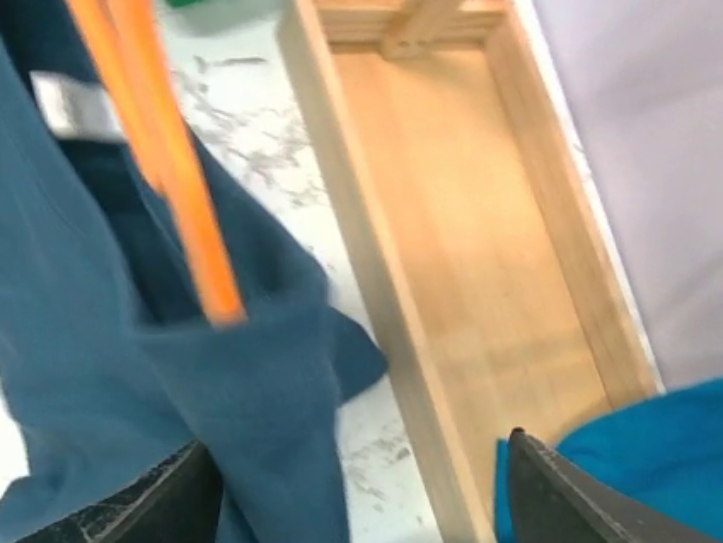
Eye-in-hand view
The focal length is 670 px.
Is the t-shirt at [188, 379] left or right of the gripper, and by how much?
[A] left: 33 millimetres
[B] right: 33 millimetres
A
